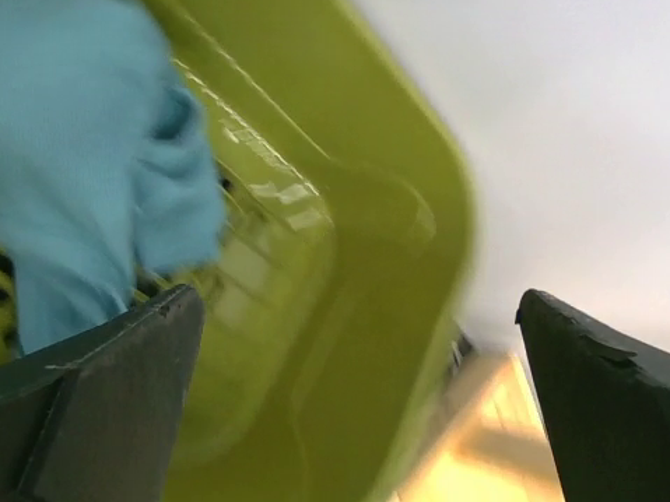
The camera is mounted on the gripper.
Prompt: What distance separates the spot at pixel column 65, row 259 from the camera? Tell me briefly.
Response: Looks like 309 mm.

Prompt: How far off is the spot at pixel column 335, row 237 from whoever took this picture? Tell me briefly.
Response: Approximately 467 mm.

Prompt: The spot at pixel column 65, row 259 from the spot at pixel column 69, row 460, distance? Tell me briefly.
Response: My estimate is 249 mm.

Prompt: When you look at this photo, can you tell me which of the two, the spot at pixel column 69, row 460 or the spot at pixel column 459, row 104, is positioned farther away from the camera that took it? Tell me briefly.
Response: It's the spot at pixel column 459, row 104.

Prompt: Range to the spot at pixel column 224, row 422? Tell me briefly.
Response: The depth is 411 mm.

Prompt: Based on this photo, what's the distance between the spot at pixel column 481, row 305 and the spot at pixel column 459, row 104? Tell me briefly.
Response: Close to 276 mm.

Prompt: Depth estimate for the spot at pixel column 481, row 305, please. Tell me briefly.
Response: 566 mm.

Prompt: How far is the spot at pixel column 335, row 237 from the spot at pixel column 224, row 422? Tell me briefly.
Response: I get 170 mm.

